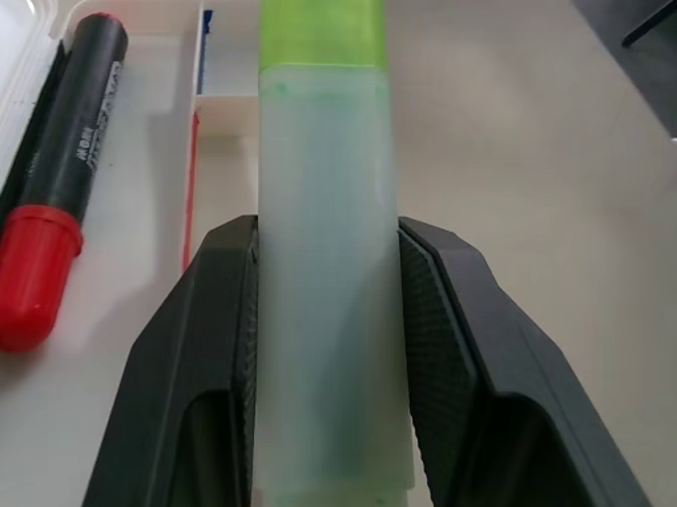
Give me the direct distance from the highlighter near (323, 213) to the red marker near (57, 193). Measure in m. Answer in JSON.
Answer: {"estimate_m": 0.09}
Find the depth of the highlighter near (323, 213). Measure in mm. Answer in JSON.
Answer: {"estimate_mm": 87}
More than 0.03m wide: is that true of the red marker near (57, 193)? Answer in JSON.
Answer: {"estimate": false}
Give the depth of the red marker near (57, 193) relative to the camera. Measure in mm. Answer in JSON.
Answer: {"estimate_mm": 140}
